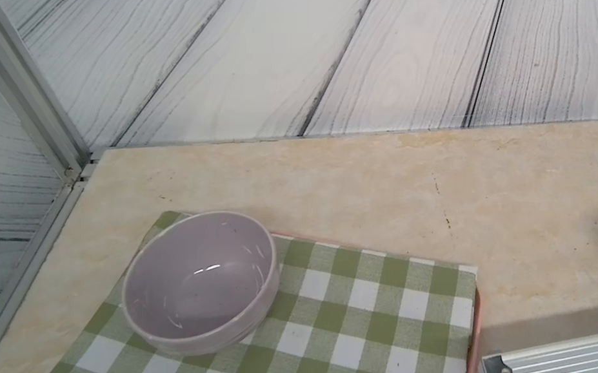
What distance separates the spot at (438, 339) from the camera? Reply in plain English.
The camera is separated from the spot at (438, 339) by 0.347m.

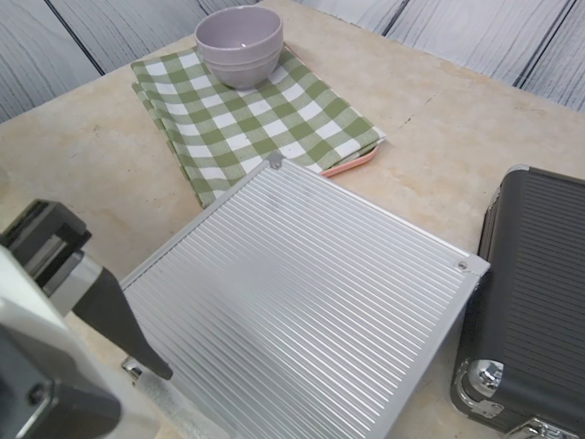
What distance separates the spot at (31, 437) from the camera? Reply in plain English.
The camera is separated from the spot at (31, 437) by 0.071m.

